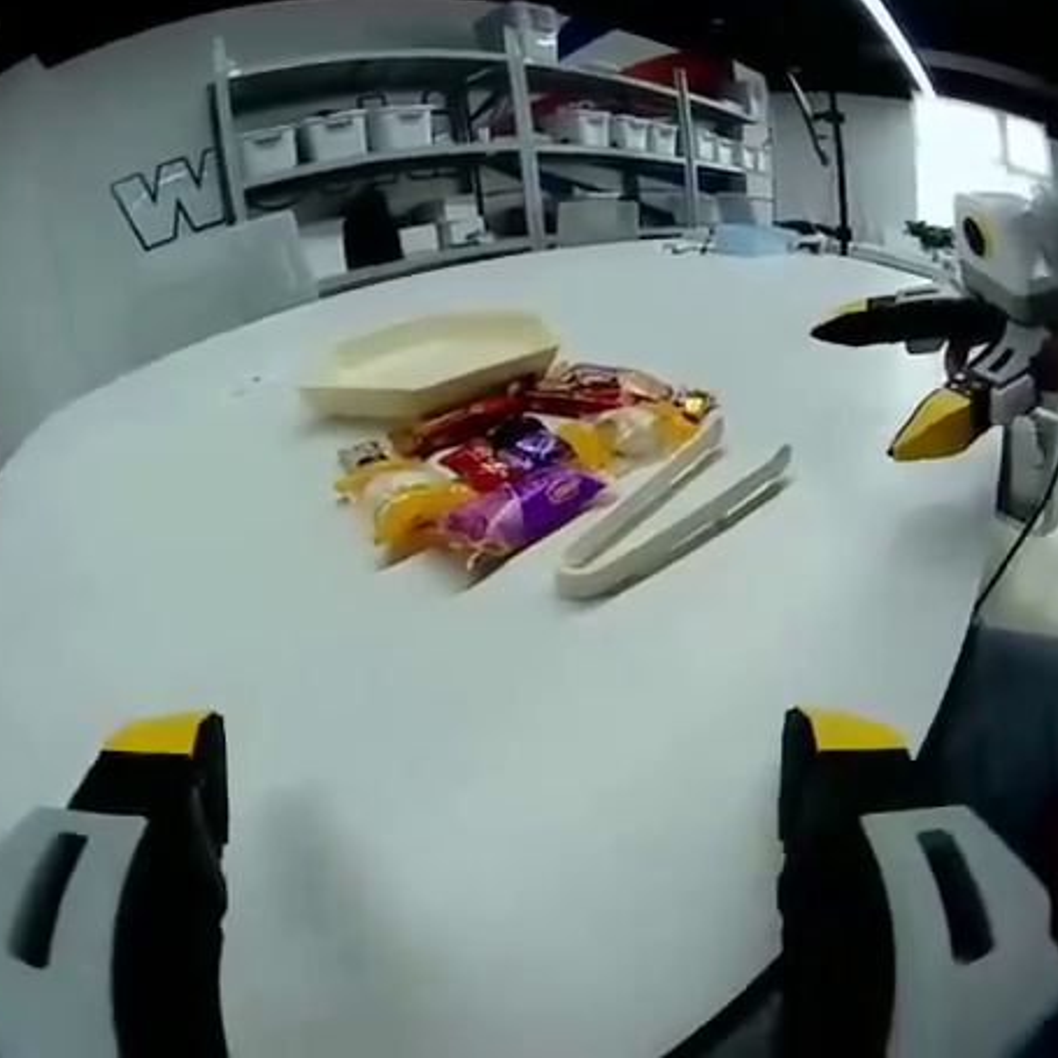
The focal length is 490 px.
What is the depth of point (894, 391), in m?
0.296
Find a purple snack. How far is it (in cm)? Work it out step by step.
Location: (494, 524)
Edges: (507, 484), (538, 538)
Span in the image = √((538 - 507)² + (538 - 484)²) = 62 px
Real span ≈ 2.7 cm
Distance from the camera = focal length · real span / span in the image = 490 · 2.7 / 62 = 21.3 cm
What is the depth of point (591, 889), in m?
0.091
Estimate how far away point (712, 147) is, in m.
2.704
